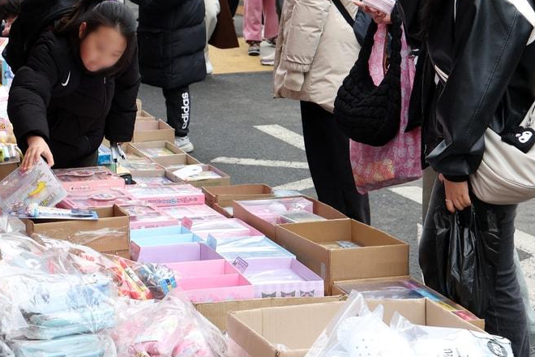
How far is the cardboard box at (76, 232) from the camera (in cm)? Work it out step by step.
Edges: (25, 225), (129, 237)
Actual size: about 35.5 cm
Size in the image = sqrt((129 - 25)^2 + (237 - 225)^2) = 105 px
Focal length: about 1260 px
Depth = focal length * actual size / size in the image = 1260 * 35.5 / 105 = 426.0 cm
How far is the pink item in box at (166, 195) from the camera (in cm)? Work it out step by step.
Edges: (129, 196), (204, 194)
Actual size: about 30.4 cm
Size in the image = sqrt((204 - 129)^2 + (196 - 194)^2) = 75 px
Depth = focal length * actual size / size in the image = 1260 * 30.4 / 75 = 510.7 cm
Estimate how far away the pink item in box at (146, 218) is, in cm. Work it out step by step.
Edges: (118, 206), (180, 224)
Actual size: about 24.3 cm
Size in the image = sqrt((180 - 118)^2 + (224 - 206)^2) = 65 px
Depth = focal length * actual size / size in the image = 1260 * 24.3 / 65 = 471.0 cm
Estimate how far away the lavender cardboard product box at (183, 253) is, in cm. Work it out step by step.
Edges: (133, 257), (214, 250)
Actual size: about 28.2 cm
Size in the image = sqrt((214 - 133)^2 + (257 - 250)^2) = 81 px
Depth = focal length * actual size / size in the image = 1260 * 28.2 / 81 = 438.7 cm
